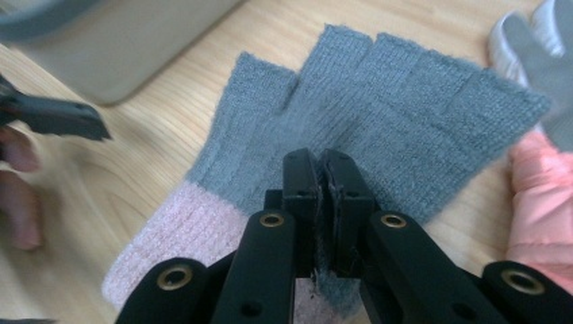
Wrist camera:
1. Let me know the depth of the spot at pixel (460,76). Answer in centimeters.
Around 10.3 centimeters.
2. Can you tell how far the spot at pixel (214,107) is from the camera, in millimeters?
Close to 230 millimeters.
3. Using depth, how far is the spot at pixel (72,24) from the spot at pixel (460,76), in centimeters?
I'd say 21.1 centimeters.
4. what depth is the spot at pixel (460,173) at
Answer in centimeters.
The camera is 9.6 centimeters from the spot at pixel (460,173).
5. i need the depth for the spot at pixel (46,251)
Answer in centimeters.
19.2 centimeters, roughly.
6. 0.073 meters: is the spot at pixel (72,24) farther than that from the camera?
yes
